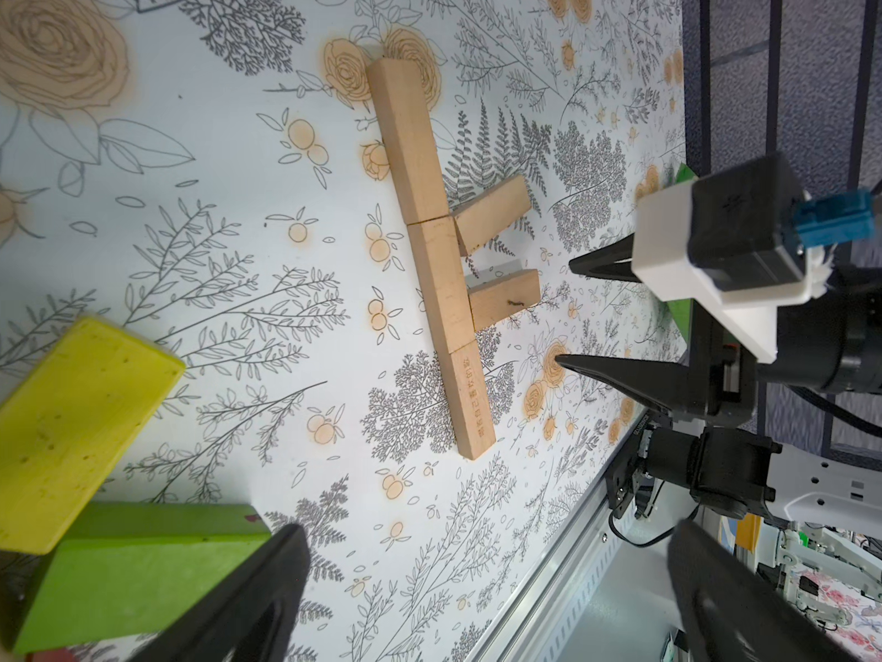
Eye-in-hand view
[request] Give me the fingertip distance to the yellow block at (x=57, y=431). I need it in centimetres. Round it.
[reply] about 12 cm
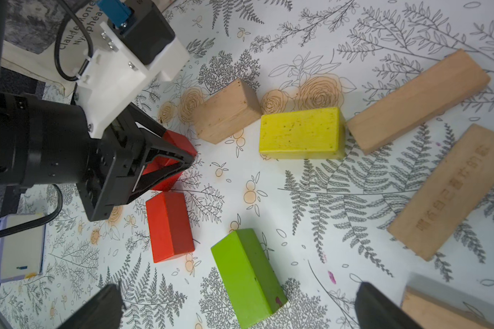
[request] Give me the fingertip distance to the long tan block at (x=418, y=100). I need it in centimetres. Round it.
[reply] about 16 cm
